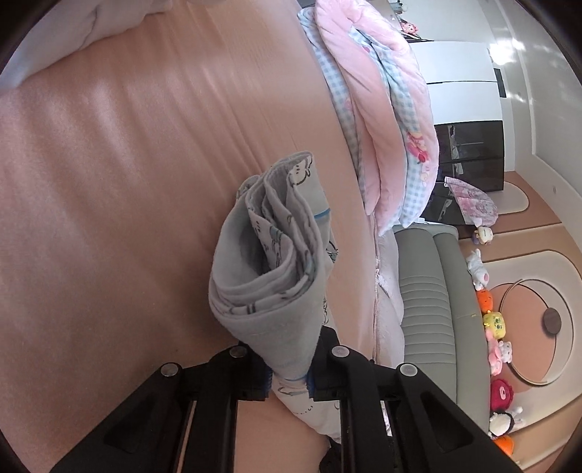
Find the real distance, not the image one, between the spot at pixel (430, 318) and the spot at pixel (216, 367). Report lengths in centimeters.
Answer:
118.3
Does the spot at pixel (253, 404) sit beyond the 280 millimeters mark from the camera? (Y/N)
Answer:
N
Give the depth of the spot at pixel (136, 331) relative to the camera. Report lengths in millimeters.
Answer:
66
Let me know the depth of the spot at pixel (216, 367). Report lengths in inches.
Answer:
2.6
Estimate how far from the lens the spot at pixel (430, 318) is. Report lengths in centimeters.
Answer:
91.7
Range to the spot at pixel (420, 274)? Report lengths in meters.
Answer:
1.149
